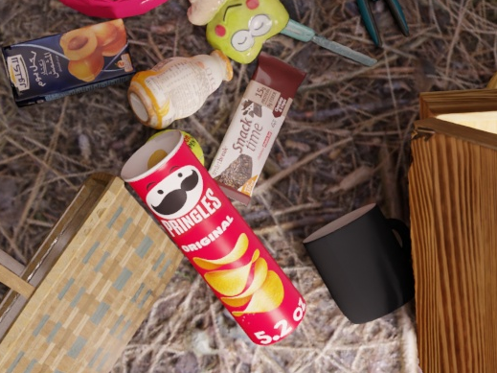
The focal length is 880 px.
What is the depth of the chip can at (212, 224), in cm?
84.5
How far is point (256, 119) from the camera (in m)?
0.927
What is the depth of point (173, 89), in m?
0.879
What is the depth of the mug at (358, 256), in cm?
89.1
